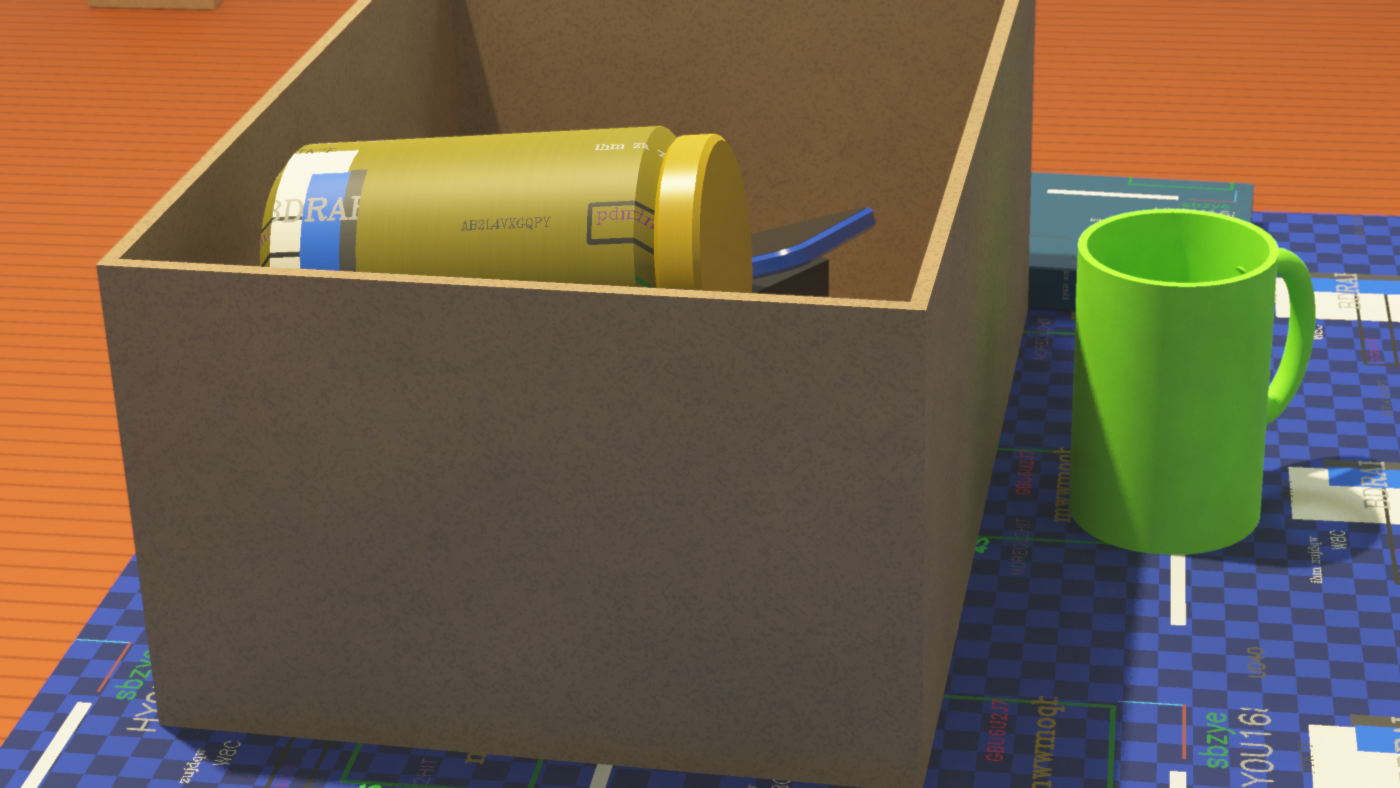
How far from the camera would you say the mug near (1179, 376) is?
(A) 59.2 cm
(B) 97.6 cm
(B)
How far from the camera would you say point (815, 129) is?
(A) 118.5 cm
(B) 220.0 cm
(A)
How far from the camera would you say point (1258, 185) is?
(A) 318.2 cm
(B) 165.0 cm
(A)
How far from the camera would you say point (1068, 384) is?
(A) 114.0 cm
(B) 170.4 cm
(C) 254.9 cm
(A)
